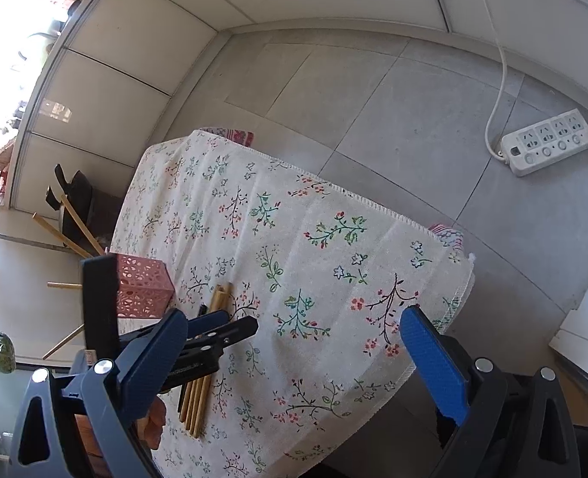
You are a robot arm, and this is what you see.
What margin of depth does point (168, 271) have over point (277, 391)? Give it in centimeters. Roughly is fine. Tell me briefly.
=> Just about 15 cm.
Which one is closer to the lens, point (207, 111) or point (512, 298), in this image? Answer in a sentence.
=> Point (512, 298) is closer to the camera.
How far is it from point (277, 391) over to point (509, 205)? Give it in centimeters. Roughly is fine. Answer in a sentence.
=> I get 43 cm.
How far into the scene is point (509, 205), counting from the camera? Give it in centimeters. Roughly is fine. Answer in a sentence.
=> Its depth is about 33 cm.
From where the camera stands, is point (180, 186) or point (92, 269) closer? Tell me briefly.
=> Point (92, 269), I think.
